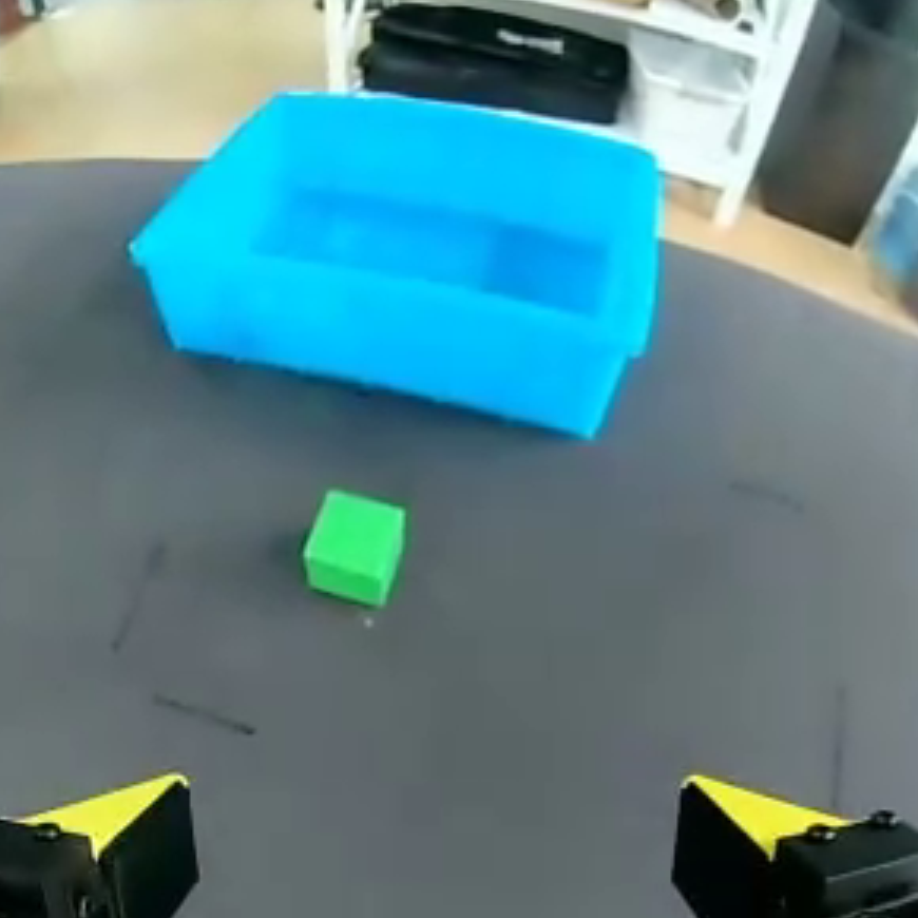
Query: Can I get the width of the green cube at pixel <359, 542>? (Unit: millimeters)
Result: Approx. 35 mm
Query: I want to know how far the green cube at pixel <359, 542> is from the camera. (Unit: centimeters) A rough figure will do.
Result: Approx. 24 cm
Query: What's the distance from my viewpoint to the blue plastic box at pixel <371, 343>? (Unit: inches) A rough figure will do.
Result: Approx. 11 in
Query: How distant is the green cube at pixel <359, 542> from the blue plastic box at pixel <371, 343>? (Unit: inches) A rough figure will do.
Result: Approx. 4 in
